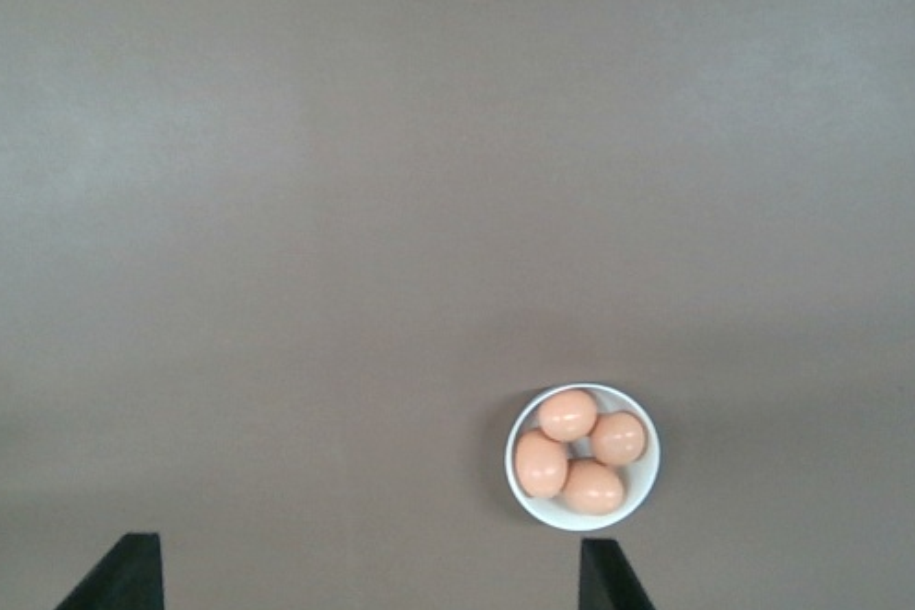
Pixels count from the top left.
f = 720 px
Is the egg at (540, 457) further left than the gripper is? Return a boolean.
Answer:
false
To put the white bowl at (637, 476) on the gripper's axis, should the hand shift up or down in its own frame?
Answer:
down
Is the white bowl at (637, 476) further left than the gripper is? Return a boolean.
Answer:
false
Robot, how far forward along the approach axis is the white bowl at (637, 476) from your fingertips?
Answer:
15.0 in
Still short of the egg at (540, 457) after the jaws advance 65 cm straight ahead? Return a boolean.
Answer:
false
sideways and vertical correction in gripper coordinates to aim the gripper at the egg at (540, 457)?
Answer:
4.1 in right; 4.4 in down
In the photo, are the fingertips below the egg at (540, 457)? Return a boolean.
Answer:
true
